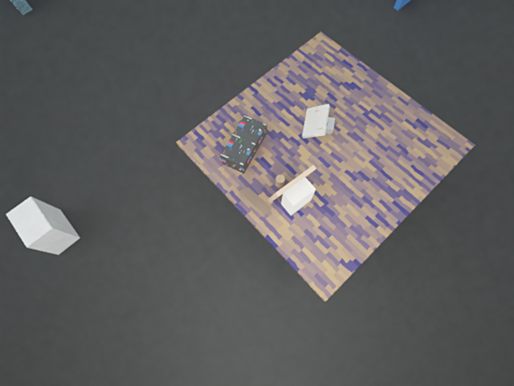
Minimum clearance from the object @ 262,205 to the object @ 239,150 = 6.1 cm
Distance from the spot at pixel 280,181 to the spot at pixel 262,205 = 11.8 cm
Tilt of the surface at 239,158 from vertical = 90 degrees
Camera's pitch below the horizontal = 70 degrees
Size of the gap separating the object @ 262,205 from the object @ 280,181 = 8.1 cm
